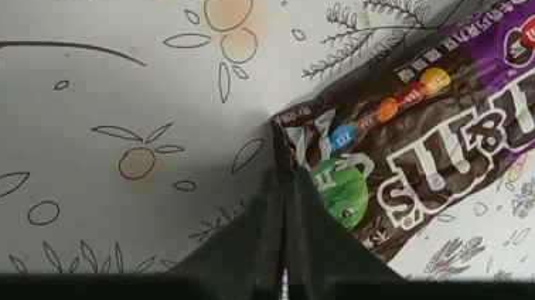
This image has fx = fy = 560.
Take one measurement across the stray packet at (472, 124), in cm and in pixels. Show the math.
Physical span ≈ 4.8 cm
Endpoints: (422, 39), (502, 173)
Span in pixels = √((502 - 422)² + (173 - 39)²) = 156 px
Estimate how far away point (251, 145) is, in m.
0.146
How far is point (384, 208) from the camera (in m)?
0.152
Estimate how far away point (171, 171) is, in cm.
13.5
